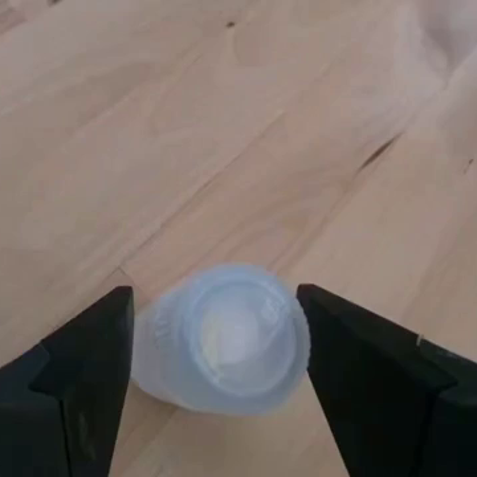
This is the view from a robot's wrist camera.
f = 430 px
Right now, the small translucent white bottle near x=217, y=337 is 19 mm from the gripper tips.
